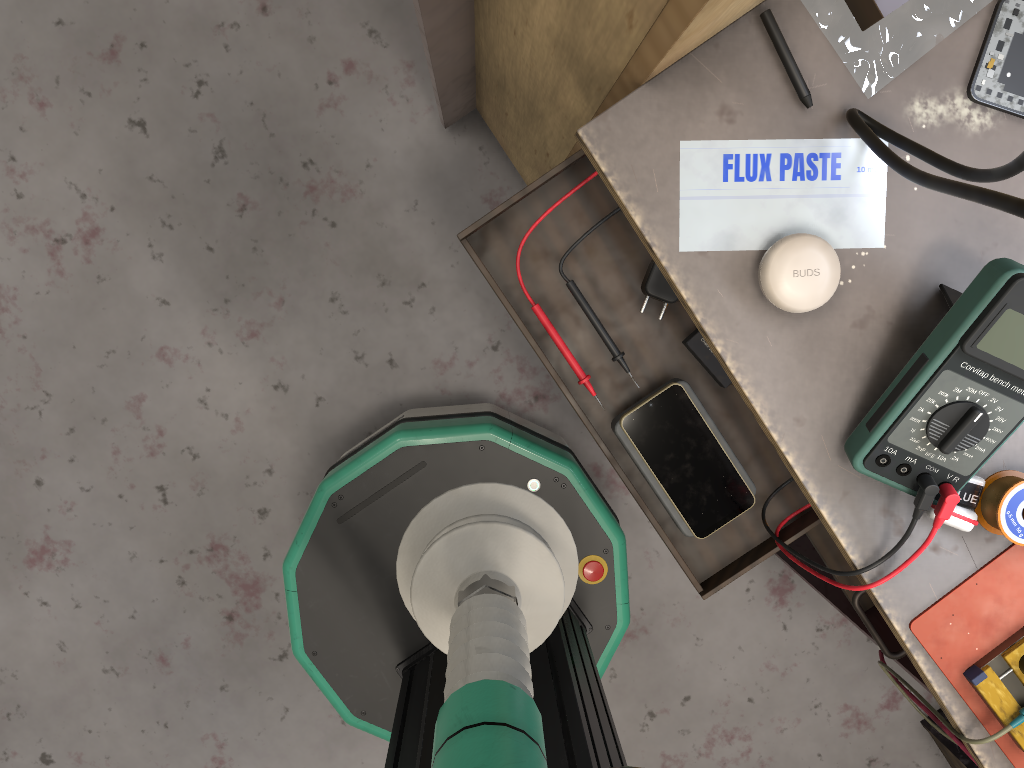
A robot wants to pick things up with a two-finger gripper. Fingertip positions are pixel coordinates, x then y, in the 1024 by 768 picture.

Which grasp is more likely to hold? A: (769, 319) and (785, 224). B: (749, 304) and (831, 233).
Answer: A

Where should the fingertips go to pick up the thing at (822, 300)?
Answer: [[764, 220], [819, 326]]

